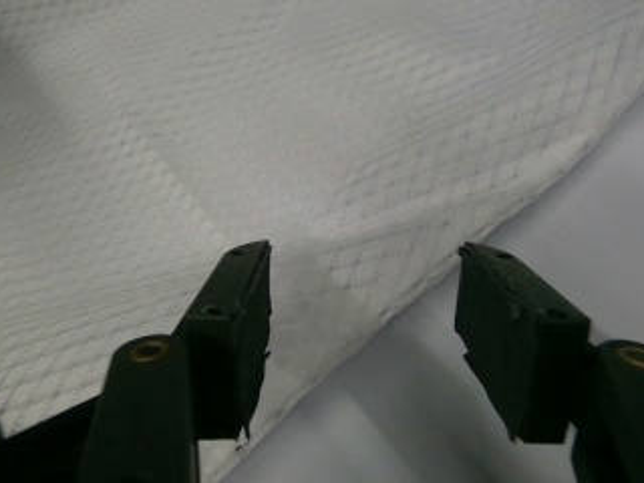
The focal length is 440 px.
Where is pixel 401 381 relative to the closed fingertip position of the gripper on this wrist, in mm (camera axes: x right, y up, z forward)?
(13, -32, 9)

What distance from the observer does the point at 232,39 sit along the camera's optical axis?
197mm

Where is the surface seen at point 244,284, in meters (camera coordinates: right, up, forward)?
(-0.014, -0.008, 0.081)

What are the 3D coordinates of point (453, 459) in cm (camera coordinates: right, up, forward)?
(3.4, -5.6, 11.1)

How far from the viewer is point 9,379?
0.392 feet

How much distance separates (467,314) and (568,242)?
0.059 meters

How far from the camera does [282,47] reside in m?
0.188

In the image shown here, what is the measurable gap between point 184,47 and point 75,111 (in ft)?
0.187

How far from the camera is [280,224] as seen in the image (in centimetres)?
14.8

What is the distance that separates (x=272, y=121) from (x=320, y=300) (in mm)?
76

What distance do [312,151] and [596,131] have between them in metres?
0.094

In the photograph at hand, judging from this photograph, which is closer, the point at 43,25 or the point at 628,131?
the point at 628,131

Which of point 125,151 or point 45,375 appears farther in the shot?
point 125,151

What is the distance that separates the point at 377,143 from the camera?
0.155m

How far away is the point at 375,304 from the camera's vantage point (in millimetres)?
129

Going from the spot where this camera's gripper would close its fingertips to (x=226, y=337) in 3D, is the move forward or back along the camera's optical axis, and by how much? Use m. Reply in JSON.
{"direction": "back", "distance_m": 0.043}

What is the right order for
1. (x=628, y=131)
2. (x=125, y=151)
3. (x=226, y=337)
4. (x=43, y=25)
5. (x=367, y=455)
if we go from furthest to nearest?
1. (x=43, y=25)
2. (x=125, y=151)
3. (x=628, y=131)
4. (x=367, y=455)
5. (x=226, y=337)

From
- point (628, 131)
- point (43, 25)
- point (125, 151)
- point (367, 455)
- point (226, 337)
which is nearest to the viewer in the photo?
point (226, 337)

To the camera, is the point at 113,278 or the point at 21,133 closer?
the point at 113,278

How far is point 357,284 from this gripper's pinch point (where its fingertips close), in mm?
22

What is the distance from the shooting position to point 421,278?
0.129 meters

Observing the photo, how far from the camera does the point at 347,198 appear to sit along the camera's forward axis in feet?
0.487

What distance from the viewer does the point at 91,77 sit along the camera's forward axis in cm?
20.5

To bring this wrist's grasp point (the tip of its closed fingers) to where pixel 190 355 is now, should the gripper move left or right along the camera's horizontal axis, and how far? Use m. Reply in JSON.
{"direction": "left", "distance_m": 0.030}

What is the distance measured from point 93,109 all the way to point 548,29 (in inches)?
7.48

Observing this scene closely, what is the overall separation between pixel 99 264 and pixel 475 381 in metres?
0.129

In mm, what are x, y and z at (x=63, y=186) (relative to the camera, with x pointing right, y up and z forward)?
(-105, 22, 176)
